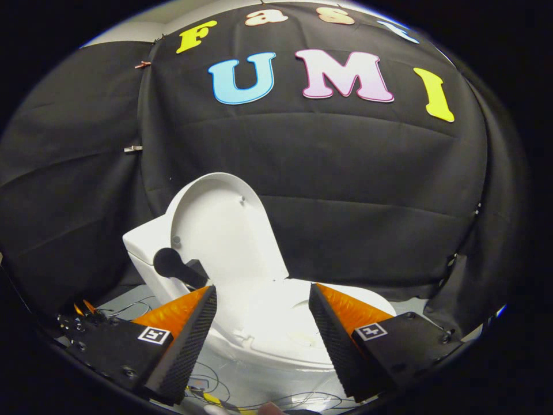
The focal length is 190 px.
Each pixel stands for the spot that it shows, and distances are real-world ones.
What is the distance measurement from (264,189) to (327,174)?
0.276 meters

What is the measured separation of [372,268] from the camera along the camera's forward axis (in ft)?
2.683

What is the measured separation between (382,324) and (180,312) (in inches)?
5.06

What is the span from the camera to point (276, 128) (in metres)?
0.666

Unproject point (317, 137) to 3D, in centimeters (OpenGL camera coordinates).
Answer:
(15.6, 30.0, -64.0)

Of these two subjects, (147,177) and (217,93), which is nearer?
(217,93)

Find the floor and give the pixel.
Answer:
(258,380)

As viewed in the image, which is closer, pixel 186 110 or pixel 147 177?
pixel 186 110

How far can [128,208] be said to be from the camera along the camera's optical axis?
85.7cm

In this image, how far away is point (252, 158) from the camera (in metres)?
0.750

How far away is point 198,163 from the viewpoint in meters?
0.838

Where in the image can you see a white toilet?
(258, 323)

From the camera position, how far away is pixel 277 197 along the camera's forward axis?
0.802 meters

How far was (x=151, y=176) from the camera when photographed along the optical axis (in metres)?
0.903

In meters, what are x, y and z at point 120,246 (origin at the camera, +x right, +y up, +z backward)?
(-0.937, -0.274, -0.798)

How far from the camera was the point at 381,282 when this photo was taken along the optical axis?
0.842 metres

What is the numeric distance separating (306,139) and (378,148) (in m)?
0.279

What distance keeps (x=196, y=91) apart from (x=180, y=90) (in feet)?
0.411
